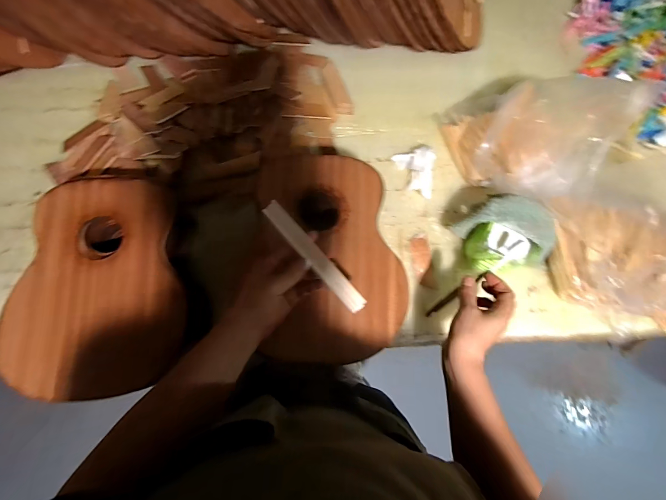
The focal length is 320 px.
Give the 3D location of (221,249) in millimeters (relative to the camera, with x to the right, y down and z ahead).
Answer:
(-192, 0, 539)

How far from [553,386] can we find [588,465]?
1.060 feet

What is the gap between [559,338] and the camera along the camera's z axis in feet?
1.895

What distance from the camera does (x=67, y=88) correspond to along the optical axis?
24.45 inches

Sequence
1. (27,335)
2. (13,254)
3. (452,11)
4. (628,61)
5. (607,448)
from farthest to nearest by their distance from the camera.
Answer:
1. (607,448)
2. (628,61)
3. (452,11)
4. (13,254)
5. (27,335)

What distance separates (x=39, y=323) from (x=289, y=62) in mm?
605

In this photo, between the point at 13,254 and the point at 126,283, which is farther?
the point at 13,254

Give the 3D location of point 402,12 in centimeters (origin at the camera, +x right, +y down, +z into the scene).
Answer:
(12.6, -43.8, 61.2)

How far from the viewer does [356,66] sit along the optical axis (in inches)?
29.62

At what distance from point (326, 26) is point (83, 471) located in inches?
29.32

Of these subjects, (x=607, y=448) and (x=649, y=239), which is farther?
(x=607, y=448)

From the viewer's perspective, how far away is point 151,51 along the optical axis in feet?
1.942

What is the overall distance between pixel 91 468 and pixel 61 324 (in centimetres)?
22.0

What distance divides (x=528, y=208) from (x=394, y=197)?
0.211m

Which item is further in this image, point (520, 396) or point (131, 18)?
point (520, 396)

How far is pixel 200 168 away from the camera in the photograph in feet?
1.882

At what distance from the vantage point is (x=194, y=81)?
0.619 m

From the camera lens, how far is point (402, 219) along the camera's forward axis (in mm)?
596

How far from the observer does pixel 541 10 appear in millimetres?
801

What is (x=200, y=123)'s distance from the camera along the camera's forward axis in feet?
1.934

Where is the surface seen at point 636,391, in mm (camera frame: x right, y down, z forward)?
(1195, 561, 1333)

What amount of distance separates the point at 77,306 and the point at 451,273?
58.2 centimetres

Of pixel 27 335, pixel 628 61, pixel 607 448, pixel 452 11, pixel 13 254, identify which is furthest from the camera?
pixel 607 448
